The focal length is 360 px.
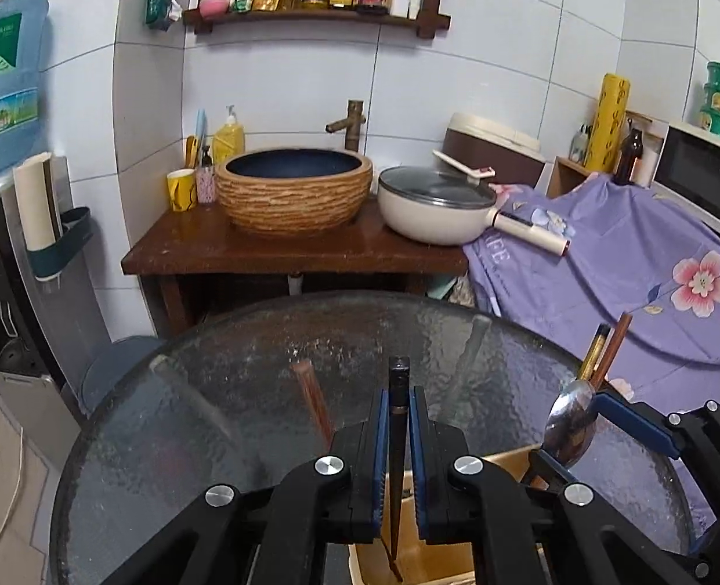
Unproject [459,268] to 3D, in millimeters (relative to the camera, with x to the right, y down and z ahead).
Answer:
(221, -54, 770)

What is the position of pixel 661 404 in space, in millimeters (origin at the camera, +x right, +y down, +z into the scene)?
(607, 228, 505)

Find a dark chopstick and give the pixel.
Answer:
(398, 437)

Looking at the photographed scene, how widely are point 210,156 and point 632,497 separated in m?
1.207

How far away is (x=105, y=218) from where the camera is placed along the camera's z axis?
0.676 metres

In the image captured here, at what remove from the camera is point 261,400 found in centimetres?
41.5

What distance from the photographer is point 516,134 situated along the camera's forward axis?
2.828 ft

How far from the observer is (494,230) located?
30.58 inches

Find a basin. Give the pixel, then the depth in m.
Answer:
(294, 188), 0.676 m

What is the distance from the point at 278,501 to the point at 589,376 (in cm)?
20.2

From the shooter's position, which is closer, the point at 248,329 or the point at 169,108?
the point at 248,329

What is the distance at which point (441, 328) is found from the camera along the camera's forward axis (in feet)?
1.819

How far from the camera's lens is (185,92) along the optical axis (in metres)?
0.883

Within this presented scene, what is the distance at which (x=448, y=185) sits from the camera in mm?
789

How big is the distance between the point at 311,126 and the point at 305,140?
1.87 inches

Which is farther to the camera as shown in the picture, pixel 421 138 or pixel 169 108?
pixel 421 138

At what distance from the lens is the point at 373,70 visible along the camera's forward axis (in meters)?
0.918

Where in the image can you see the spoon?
(570, 426)

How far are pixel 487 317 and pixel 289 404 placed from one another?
0.363 meters

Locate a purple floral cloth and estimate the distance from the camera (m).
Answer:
[662, 275], 0.621 m

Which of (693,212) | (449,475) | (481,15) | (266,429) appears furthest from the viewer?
(481,15)

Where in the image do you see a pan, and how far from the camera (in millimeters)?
(436, 205), 706 millimeters
